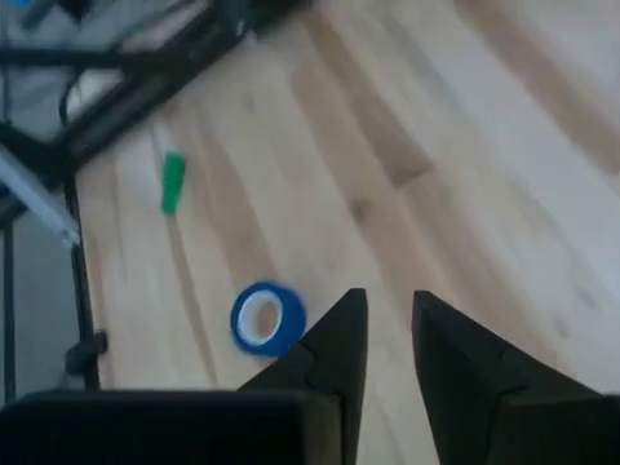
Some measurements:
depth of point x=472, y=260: 31 cm.
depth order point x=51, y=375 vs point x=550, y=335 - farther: Point x=51, y=375.
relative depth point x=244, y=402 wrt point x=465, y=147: -30 cm.
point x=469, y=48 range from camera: 36 cm.
